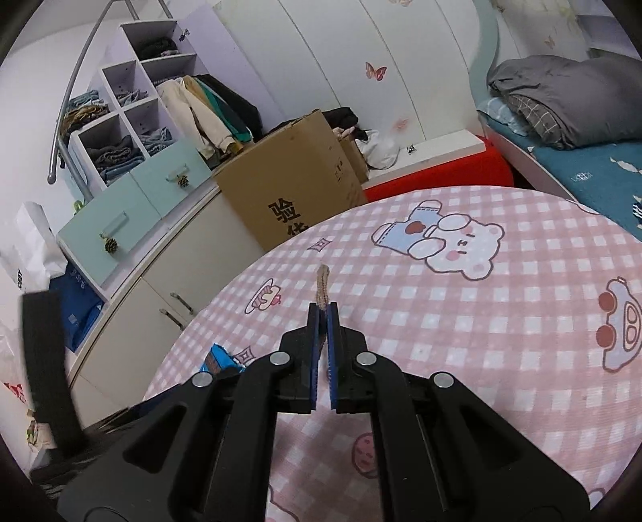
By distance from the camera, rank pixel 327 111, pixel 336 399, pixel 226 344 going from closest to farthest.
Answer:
1. pixel 336 399
2. pixel 226 344
3. pixel 327 111

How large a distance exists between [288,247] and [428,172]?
37.32 inches

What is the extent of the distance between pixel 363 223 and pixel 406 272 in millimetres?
107

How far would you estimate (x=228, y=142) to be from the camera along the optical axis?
985 millimetres

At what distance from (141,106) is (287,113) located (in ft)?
2.801

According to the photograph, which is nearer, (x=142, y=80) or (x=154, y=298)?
(x=154, y=298)

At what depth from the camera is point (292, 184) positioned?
2.832 feet

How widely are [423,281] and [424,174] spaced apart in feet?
3.319

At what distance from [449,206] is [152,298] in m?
0.795

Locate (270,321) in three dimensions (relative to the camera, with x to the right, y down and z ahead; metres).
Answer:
(-0.051, 0.061, 0.242)

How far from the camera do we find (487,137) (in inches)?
41.02

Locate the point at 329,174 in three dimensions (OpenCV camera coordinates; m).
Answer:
(0.031, -0.306, 0.838)

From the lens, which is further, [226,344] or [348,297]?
[226,344]

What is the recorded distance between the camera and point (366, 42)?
0.920 meters

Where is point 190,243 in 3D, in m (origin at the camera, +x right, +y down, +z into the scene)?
(-0.469, -0.059, 0.807)

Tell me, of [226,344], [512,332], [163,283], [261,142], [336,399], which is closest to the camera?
[336,399]

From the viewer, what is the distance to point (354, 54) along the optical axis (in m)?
0.982

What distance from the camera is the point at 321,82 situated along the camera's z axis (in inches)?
44.58

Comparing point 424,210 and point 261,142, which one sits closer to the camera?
point 424,210

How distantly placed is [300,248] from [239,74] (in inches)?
55.09

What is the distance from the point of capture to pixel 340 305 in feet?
0.696

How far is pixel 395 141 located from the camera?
1.279 metres

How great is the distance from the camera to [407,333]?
0.159 meters
